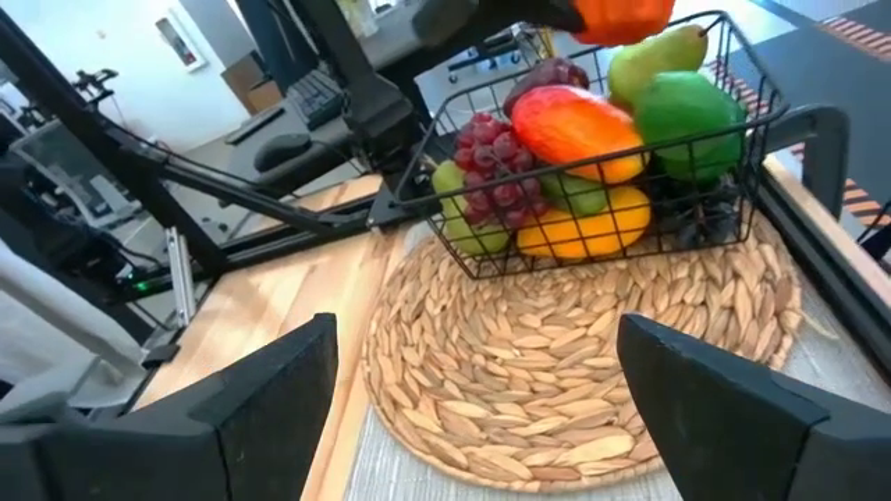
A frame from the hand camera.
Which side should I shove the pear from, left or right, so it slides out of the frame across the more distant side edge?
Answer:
Right
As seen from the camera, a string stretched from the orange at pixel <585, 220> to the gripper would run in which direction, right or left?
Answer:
Left
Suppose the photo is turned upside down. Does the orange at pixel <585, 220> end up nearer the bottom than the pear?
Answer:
No
